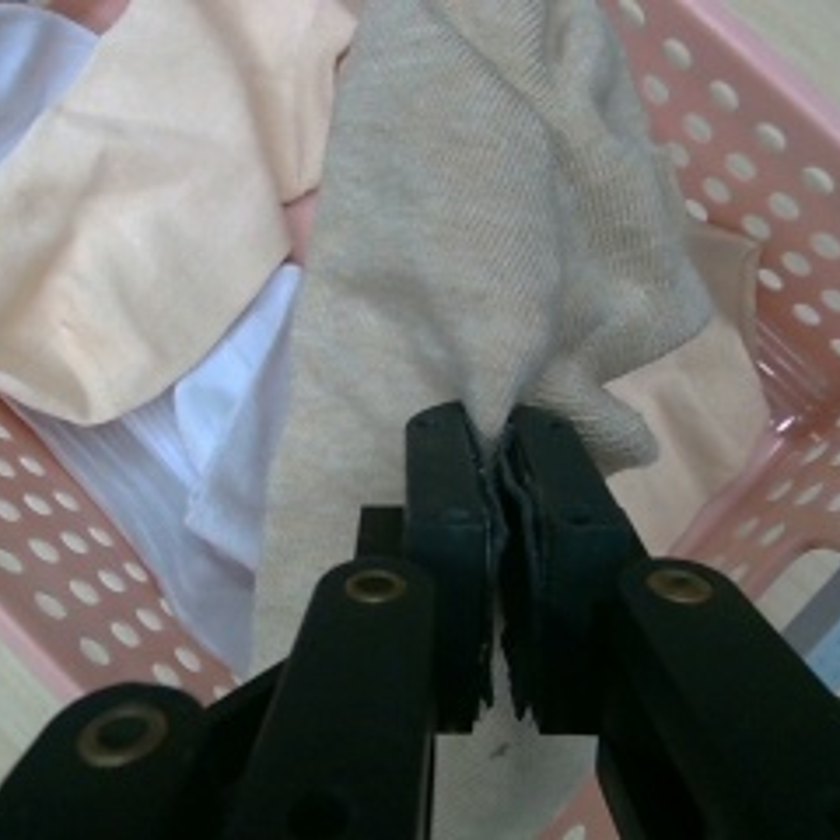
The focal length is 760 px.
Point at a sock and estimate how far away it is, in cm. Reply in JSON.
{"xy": [155, 169], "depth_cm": 23.0}
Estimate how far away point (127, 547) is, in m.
0.233
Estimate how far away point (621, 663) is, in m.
0.072
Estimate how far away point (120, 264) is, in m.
0.230
